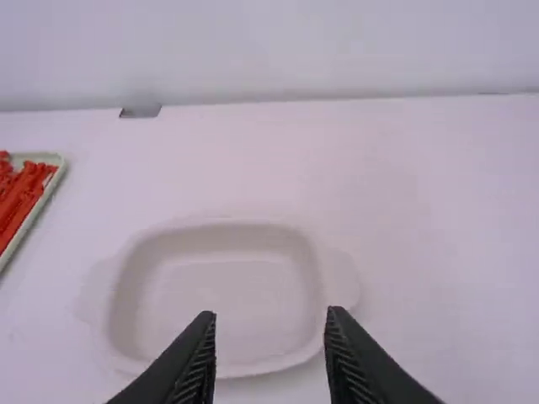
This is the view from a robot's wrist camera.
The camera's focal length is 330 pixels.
[request] After a 20 in push forward along its pointing axis, is the end effector still shy of the white dish seen at <221, 287>?
(a) No (b) Yes
[reply] a
[request] Relative to the hand, does the white dish seen at <221, 287> fall on the left or right?
(a) left (b) right
[reply] a
